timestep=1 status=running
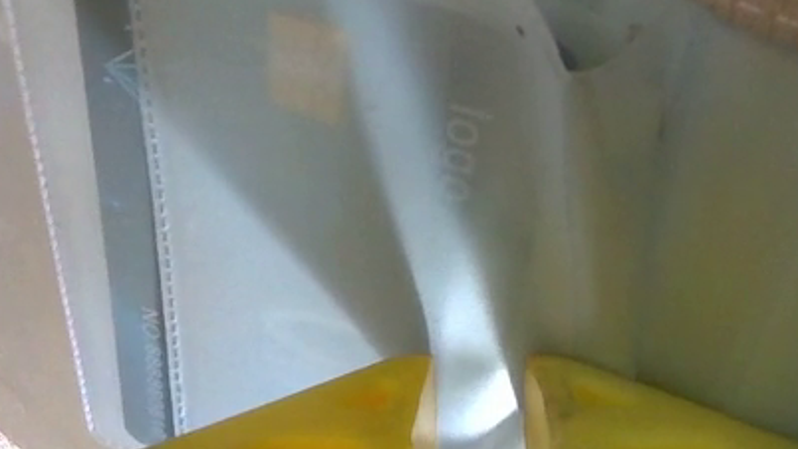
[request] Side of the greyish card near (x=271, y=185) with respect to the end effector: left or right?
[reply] left
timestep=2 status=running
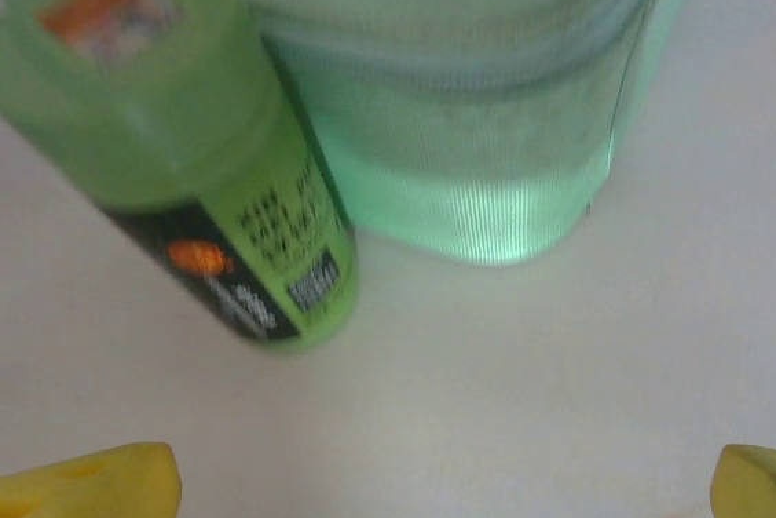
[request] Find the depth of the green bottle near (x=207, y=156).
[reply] around 10.4 centimeters
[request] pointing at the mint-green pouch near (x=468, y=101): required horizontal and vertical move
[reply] 0.5 centimeters right, 5.4 centimeters up
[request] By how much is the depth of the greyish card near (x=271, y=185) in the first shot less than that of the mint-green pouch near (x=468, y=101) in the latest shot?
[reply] 3.2 centimeters
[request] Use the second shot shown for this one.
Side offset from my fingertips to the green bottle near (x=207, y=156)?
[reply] 4.6 centimeters left
